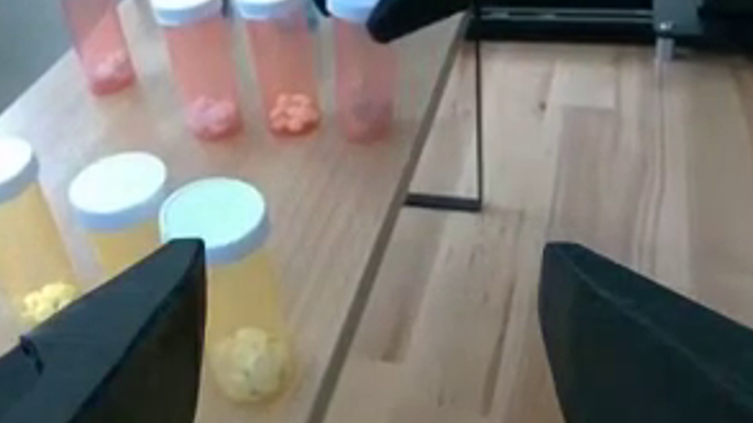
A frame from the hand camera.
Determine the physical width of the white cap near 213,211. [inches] I'd say 1.0 inches.
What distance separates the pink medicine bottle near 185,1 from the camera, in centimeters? Maybe 31.6 centimeters.
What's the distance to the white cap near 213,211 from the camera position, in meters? It's 0.205 meters away.
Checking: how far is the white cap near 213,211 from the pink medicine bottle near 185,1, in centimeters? Just about 13.4 centimeters.
